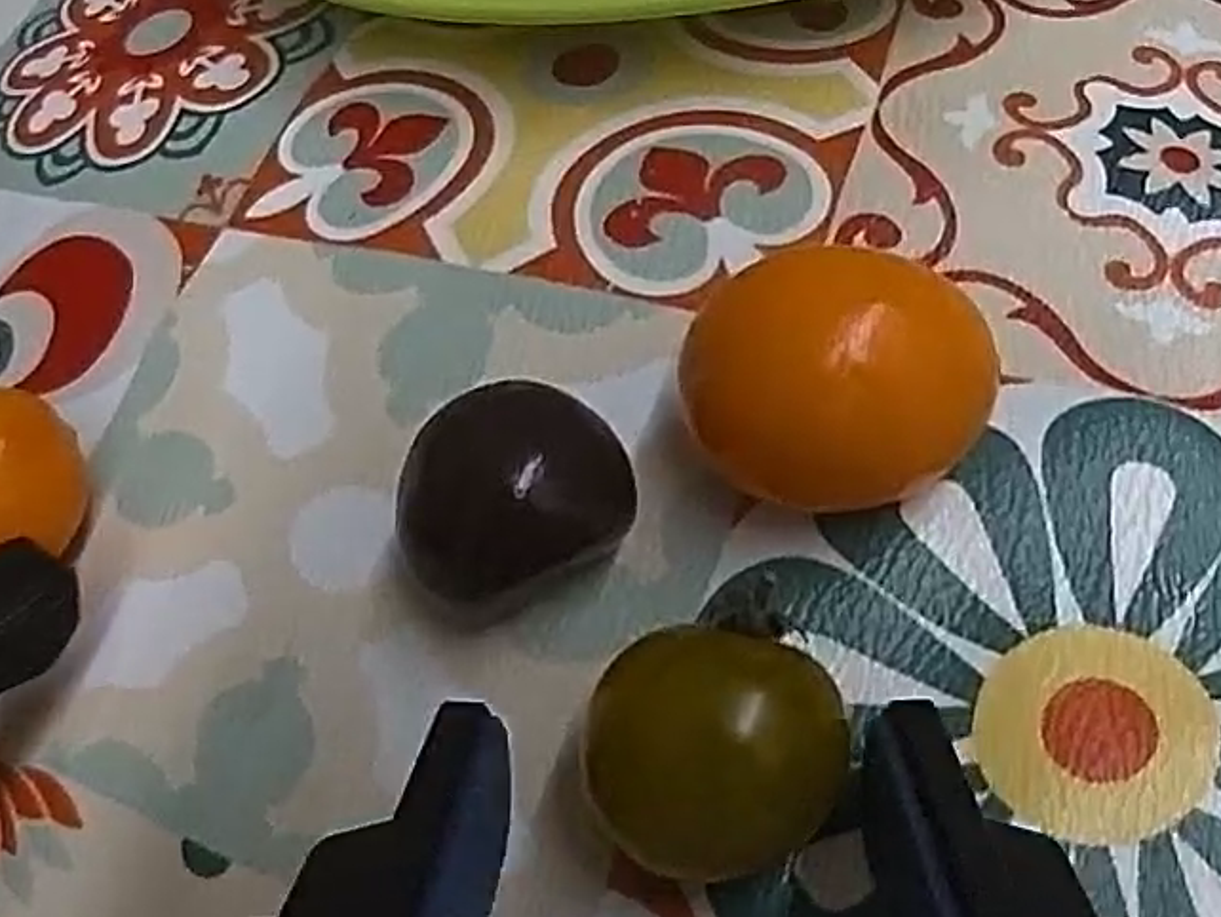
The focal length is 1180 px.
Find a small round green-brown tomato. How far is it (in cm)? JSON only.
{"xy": [717, 754], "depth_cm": 11.1}
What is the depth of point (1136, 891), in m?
0.117
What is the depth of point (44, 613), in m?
0.131
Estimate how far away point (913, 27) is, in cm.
18.9
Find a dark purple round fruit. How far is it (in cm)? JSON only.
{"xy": [512, 501], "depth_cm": 13.1}
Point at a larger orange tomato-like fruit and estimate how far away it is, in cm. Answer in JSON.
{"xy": [835, 377], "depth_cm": 12.8}
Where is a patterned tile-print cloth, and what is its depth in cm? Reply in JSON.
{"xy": [1164, 136], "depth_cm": 17.0}
